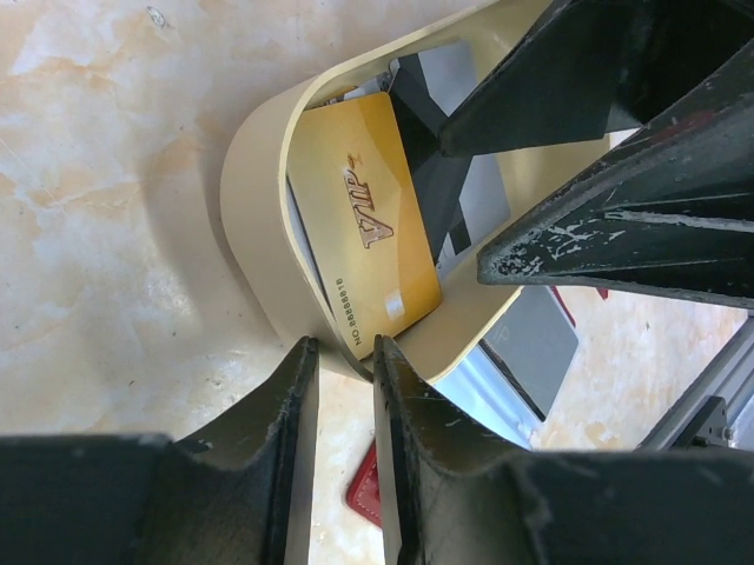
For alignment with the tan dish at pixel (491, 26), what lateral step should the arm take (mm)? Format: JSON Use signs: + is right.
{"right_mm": 62}
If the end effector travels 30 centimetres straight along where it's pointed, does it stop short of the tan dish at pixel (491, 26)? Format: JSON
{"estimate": false}
